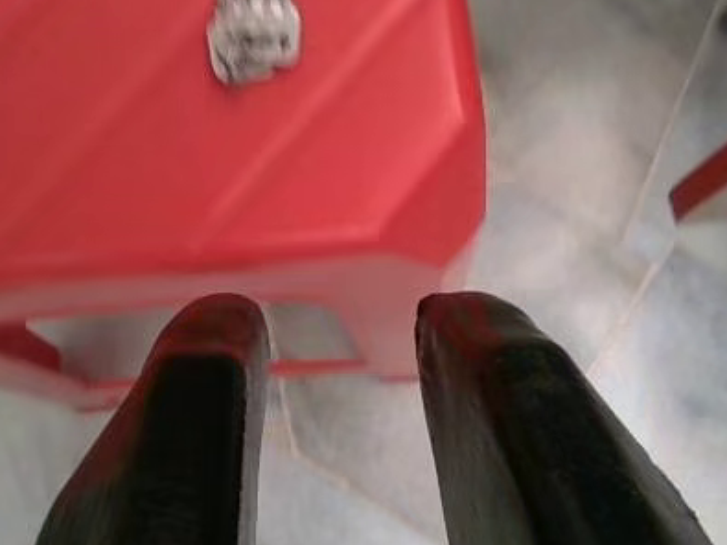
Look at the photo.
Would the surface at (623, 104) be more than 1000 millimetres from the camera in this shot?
No
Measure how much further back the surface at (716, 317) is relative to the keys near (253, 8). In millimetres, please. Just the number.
443
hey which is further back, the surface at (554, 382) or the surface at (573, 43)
surface at (573, 43)
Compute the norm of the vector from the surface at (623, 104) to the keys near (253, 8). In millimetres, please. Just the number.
550
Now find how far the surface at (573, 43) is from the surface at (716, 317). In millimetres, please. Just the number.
282
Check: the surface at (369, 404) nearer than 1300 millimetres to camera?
Yes
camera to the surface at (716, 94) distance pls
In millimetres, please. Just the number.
707
